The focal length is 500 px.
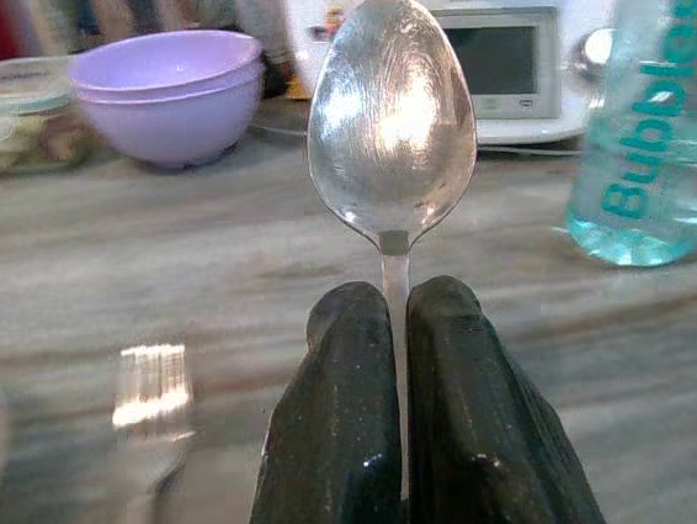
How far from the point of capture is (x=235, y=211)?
328 millimetres

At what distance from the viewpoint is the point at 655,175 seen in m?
0.23

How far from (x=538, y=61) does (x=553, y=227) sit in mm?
137

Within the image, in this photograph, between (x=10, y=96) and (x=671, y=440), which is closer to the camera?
(x=671, y=440)

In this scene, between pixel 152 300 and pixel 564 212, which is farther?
pixel 564 212

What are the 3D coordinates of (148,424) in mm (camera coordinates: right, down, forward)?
(-77, 62, 189)

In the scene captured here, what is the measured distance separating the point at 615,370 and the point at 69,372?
0.23 meters

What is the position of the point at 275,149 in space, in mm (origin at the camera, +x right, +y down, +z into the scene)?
(-60, -91, 406)

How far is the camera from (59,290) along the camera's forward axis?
264 mm

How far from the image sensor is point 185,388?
0.667ft

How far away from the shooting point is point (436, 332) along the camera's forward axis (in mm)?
73

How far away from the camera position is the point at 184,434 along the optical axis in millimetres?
185

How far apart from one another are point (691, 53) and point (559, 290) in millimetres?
113

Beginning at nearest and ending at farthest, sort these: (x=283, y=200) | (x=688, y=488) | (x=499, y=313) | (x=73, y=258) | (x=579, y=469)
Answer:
(x=579, y=469) → (x=688, y=488) → (x=499, y=313) → (x=73, y=258) → (x=283, y=200)

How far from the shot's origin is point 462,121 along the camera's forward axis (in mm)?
122

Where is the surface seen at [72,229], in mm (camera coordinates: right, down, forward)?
(-177, -21, 317)

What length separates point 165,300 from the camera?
0.25 metres

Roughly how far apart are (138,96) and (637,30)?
0.28 m

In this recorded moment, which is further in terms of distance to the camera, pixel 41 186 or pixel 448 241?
pixel 41 186

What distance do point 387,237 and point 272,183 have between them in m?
0.26

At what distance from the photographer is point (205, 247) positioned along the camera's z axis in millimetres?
295

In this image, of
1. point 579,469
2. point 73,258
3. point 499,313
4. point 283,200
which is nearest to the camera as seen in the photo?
point 579,469

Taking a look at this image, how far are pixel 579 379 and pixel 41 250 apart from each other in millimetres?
300
